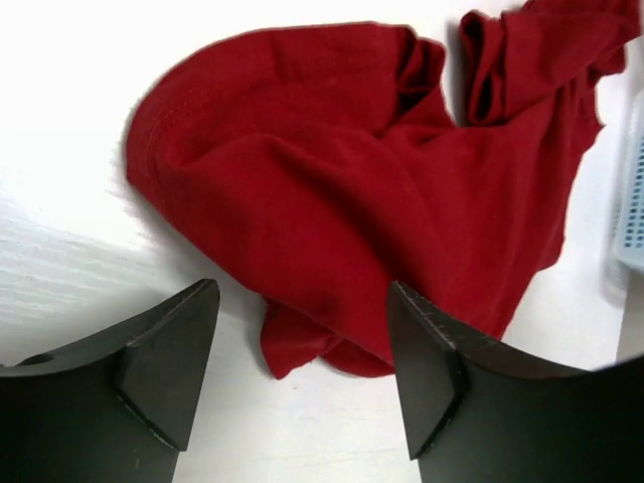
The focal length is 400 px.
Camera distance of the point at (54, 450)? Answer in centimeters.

6.2

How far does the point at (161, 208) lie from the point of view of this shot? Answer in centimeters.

15.2

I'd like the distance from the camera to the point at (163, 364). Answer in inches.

3.9

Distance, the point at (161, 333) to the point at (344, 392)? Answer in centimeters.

16.9

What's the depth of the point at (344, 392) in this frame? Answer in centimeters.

24.1

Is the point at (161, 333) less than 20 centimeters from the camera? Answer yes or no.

Yes

